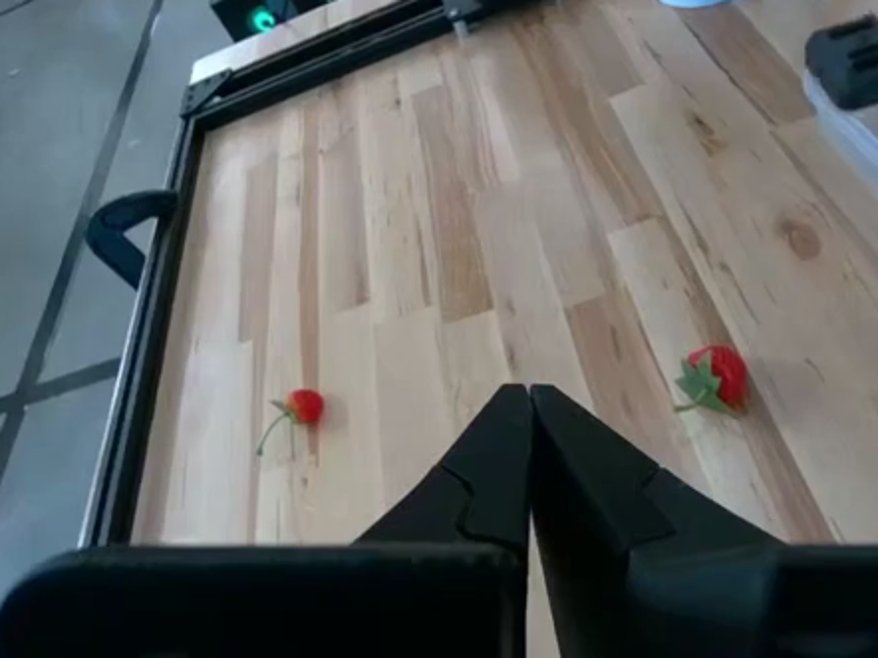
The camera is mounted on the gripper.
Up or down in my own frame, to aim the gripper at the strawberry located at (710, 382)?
down
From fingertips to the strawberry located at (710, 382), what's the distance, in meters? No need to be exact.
0.26 meters
